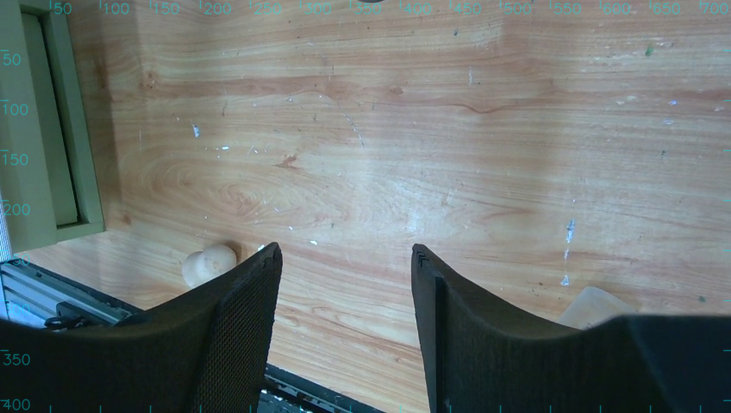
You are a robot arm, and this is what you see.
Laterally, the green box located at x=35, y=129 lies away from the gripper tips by 30 centimeters to the left.
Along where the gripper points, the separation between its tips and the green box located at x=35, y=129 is 19 centimeters.
